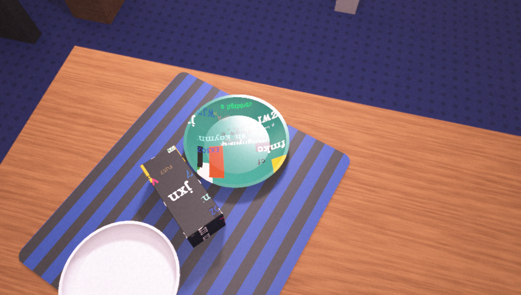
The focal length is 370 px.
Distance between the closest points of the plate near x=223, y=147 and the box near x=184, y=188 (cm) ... 0.6
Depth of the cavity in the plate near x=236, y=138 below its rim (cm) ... 1.7
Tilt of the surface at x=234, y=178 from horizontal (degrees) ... 35
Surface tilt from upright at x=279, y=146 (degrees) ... 54
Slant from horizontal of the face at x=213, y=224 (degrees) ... 89
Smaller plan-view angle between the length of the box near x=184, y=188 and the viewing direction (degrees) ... 38
